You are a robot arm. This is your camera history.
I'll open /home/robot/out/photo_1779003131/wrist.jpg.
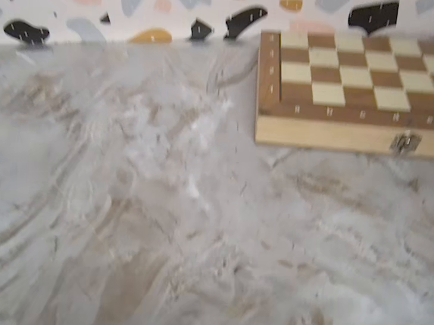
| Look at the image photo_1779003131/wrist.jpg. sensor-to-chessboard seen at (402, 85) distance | 0.35 m |
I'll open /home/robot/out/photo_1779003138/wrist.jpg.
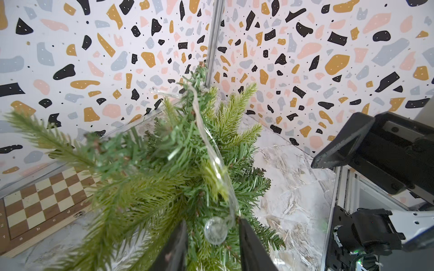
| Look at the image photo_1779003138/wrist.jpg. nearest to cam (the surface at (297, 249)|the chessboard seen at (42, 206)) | The chessboard seen at (42, 206) |
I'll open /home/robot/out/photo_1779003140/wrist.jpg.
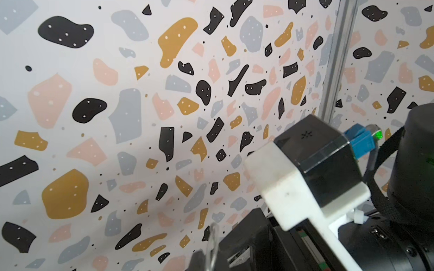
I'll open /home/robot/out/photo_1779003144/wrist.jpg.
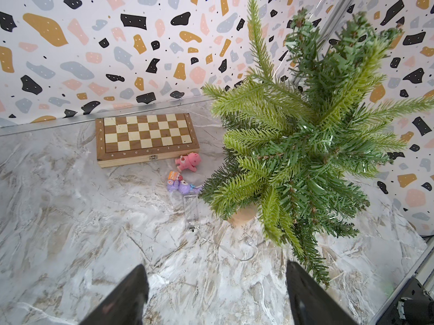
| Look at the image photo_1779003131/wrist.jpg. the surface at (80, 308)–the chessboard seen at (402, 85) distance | 0.30 m |
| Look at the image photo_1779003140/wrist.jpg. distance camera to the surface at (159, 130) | 0.36 m |
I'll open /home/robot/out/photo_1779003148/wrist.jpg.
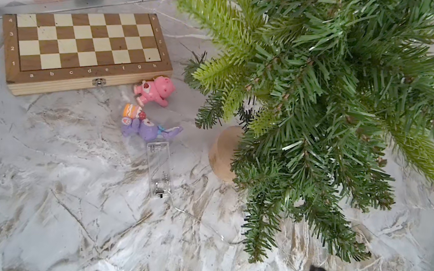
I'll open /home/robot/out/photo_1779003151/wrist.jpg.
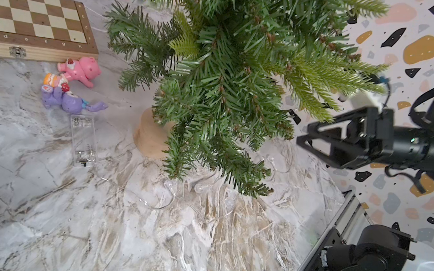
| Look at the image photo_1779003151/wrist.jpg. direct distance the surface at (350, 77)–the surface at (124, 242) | 0.34 m |
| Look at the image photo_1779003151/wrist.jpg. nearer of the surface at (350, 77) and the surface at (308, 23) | The surface at (308, 23) |
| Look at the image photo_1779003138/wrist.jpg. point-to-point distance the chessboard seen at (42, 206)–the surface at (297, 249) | 0.64 m |
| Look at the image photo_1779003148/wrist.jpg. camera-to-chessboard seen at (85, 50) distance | 0.41 m |
